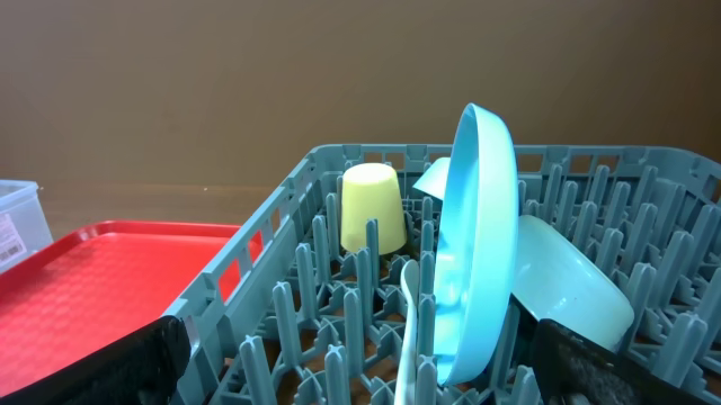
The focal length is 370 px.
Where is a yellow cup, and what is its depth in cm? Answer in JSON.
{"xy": [372, 201], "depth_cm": 37.5}
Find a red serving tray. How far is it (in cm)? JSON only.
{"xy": [98, 285], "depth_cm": 42.1}
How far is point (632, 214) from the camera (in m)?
0.476
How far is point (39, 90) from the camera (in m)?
0.662
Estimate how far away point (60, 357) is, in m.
0.328
